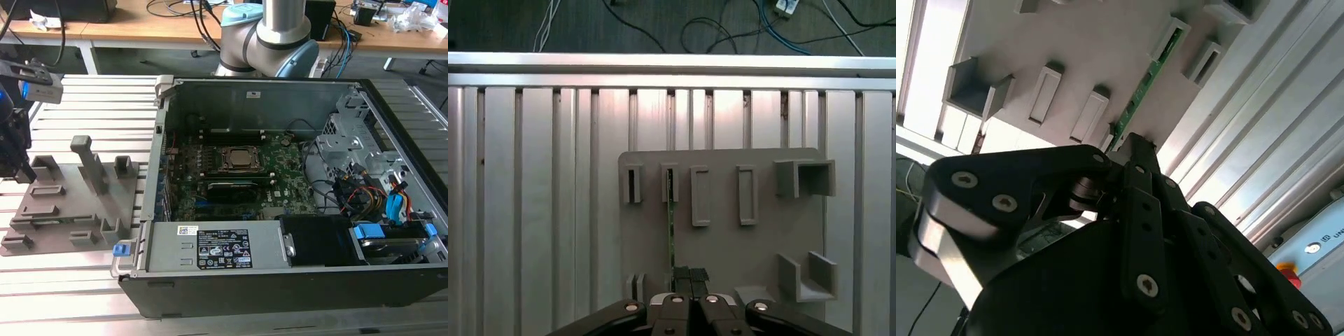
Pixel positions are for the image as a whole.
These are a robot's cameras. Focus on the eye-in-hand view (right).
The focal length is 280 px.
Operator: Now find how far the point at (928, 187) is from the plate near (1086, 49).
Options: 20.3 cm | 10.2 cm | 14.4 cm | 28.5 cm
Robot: 20.3 cm
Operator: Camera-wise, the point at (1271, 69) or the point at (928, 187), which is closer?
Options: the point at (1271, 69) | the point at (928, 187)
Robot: the point at (928, 187)
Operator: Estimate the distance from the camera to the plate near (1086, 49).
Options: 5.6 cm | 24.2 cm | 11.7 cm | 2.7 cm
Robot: 24.2 cm
